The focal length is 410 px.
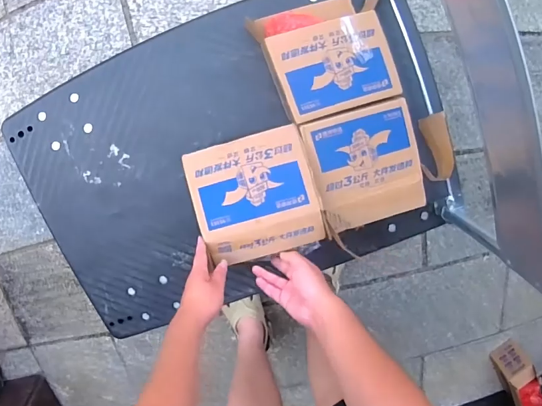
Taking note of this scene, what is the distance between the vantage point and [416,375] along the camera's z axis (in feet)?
4.03

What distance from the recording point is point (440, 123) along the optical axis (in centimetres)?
74.8

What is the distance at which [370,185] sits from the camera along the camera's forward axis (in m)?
0.71

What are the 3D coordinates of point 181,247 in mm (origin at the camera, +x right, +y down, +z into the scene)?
(-181, 89, 819)

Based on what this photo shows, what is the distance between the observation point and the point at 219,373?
44.75 inches

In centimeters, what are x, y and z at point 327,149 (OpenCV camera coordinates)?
(9.6, -9.2, 69.3)

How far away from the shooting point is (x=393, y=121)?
2.255ft

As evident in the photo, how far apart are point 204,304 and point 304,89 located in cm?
37.5

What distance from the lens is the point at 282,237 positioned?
2.206 ft

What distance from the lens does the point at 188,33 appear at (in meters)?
0.71

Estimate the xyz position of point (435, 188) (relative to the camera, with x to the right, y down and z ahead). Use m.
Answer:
(0.348, -0.040, 0.824)

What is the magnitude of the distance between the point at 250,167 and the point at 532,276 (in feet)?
1.57

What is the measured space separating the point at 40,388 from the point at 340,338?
1.08 m

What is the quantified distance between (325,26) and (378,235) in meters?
0.43

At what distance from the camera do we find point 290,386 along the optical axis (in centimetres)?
117.1

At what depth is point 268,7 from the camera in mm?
708
